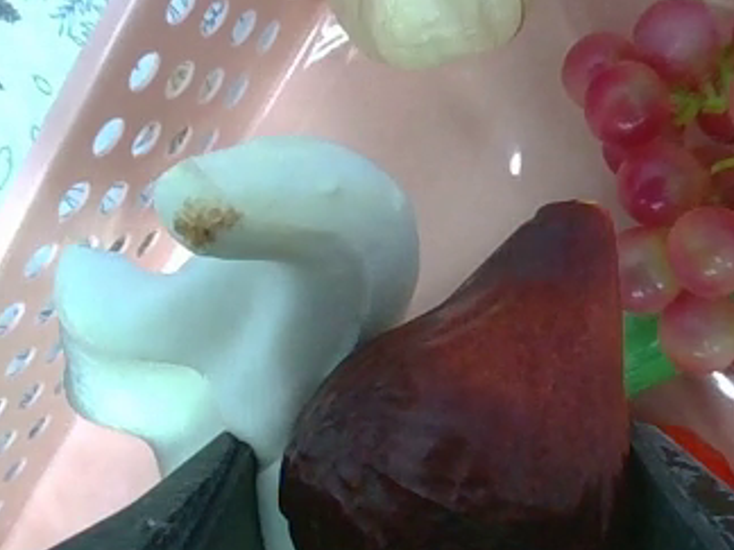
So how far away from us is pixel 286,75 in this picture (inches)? About 10.2in.
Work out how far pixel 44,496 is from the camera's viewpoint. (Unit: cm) About 28.9cm.
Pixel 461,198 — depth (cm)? About 25.6cm.
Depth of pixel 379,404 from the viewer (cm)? About 12.0cm.
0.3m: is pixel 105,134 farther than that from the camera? No.
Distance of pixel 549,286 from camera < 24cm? Yes.
